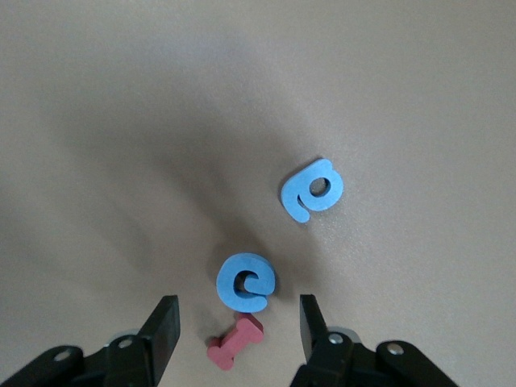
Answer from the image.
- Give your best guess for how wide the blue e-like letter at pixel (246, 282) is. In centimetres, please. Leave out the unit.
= 3.1
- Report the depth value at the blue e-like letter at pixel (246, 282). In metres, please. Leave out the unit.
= 0.168
